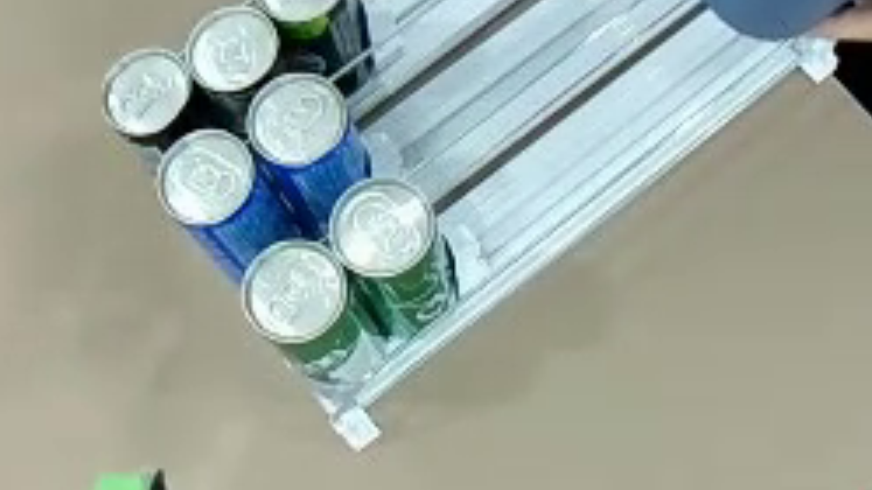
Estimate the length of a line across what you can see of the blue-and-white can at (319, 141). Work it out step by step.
Actual span ≈ 4.8 cm
Opposite edges: (270, 174), (349, 122)
Span in pixels = √((349 − 270)² + (174 − 122)²) = 95 px
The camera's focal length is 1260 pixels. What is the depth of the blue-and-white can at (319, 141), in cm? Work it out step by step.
Depth = focal length × actual span ÷ span in pixels = 1260 × 4.8 ÷ 95 = 63.7 cm
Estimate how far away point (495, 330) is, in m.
0.731
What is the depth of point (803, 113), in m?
0.766
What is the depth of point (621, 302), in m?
0.731
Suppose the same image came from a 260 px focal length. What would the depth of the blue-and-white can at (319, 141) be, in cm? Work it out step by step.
Depth = focal length × actual span ÷ span in pixels = 260 × 4.8 ÷ 95 = 13.1 cm
